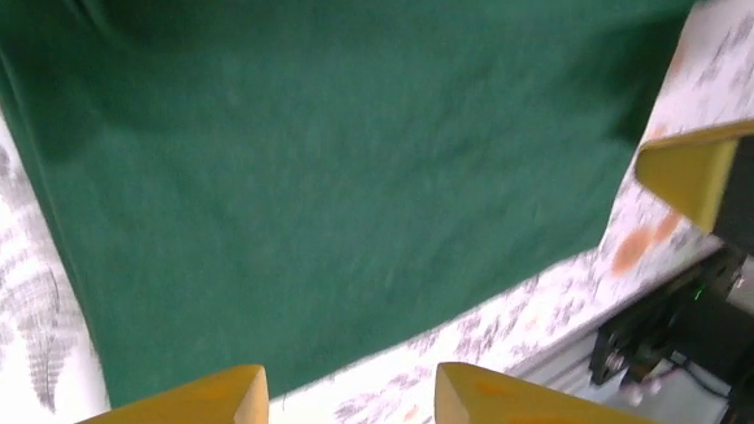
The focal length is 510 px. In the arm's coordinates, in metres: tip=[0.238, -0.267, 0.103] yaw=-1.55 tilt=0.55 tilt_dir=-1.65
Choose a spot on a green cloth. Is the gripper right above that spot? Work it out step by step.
Green cloth: at (310, 118)
Spot straight below the gripper: (209, 204)
Gap right in the picture ~ 0.034 m
Gap up in the picture ~ 0.022 m
Picture right, in the arm's axes = (cos(yaw), sin(yaw)) = (cos(-1.55), sin(-1.55)) = (0.021, -1.000)
Picture up, in the arm's axes = (-sin(yaw), cos(yaw)) = (1.000, 0.021)
Move = gap right * picture right + gap up * picture up = 0.034 * (0.021, -1.000) + 0.022 * (1.000, 0.021) = (0.023, -0.034) m
Target = tip + move = (0.238, -0.267) + (0.023, -0.034) = (0.261, -0.301) m
Length of the move = sqrt(0.023**2 + (-0.034)**2) = 0.041 m
Lined up (within 0.02 m)? 0.041 >= 0.02, so no
